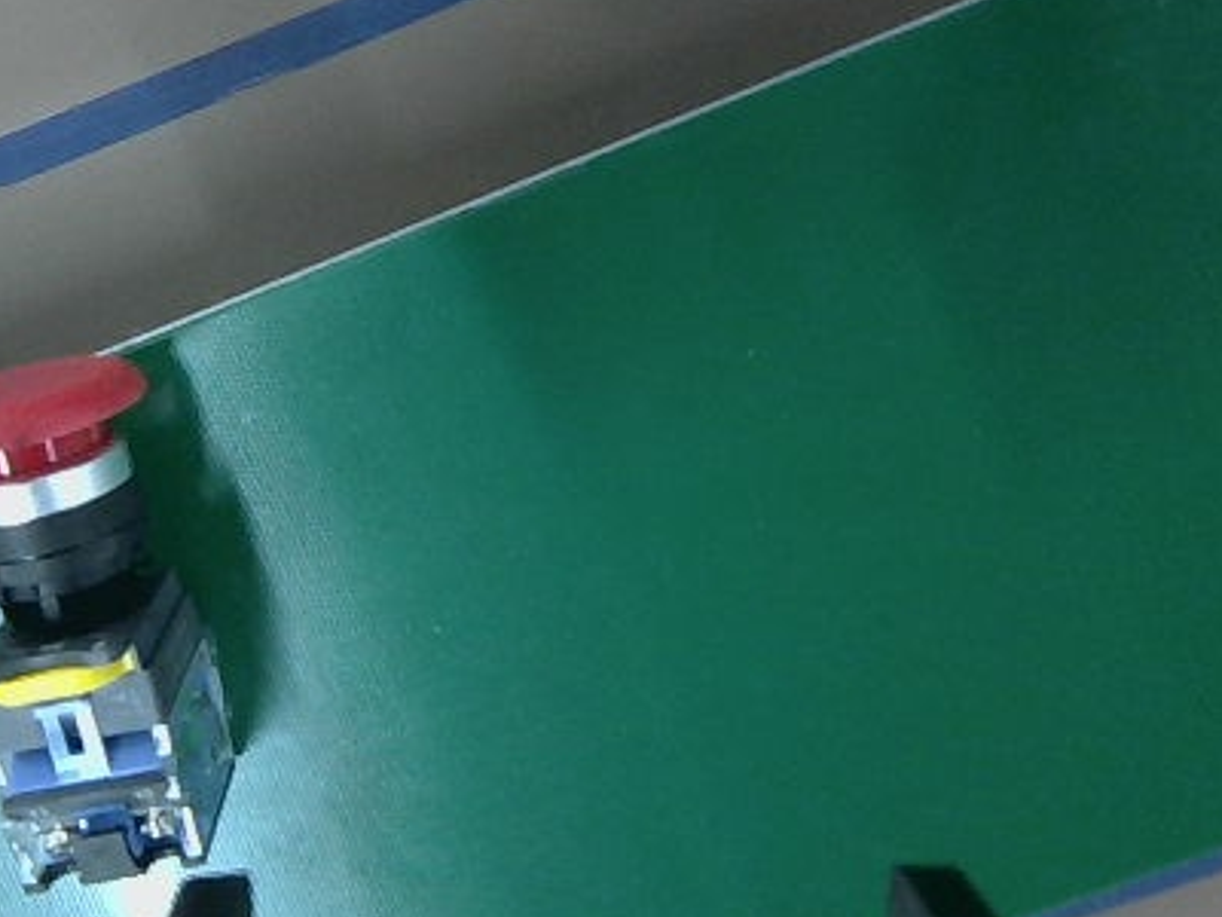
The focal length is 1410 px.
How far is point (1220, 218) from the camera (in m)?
0.226
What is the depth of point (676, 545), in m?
0.238
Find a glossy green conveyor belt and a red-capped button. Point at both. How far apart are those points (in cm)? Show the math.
Glossy green conveyor belt: at (899, 463), depth ≈ 23.4 cm
Red-capped button: at (22, 420), depth ≈ 21.5 cm
Gap across the image ≈ 13.9 cm
Depth gap = 23.4 - 21.5 = 1.9 cm
Distance = sqrt(gap across the image^2 + depth gap^2) = sqrt(13.9^2 + 1.9^2) = 14.0 cm
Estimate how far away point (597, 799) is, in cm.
24.4
